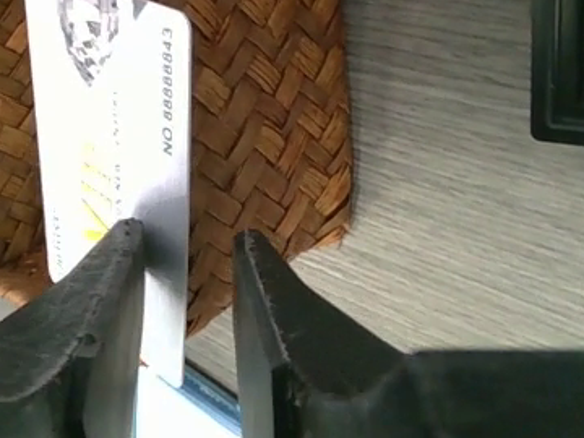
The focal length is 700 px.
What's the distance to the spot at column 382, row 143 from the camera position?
Roughly 7.8 in from the viewpoint.

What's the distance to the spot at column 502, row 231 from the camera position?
Roughly 7.4 in from the viewpoint.

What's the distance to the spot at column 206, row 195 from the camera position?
Roughly 6.3 in from the viewpoint.

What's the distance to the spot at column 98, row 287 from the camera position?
Roughly 4.0 in from the viewpoint.

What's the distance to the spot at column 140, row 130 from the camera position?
Roughly 5.3 in from the viewpoint.

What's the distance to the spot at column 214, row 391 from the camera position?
Roughly 11.4 in from the viewpoint.

